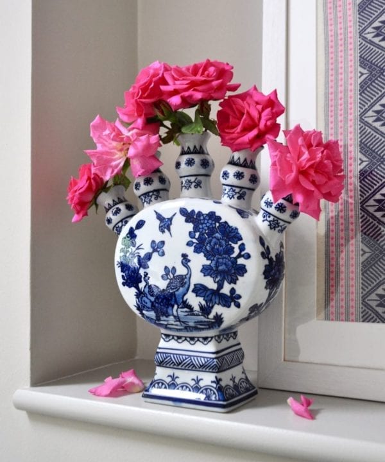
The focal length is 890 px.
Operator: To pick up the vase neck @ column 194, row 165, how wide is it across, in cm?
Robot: 3.6 centimetres
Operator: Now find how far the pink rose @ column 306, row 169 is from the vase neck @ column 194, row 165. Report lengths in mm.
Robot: 123 millimetres
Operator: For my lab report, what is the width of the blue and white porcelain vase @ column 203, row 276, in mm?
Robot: 148 millimetres
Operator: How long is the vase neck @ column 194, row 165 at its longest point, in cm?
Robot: 6.0 centimetres
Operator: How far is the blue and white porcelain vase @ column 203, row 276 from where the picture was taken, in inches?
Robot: 31.1 inches
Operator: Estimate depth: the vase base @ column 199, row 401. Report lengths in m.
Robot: 0.805 metres
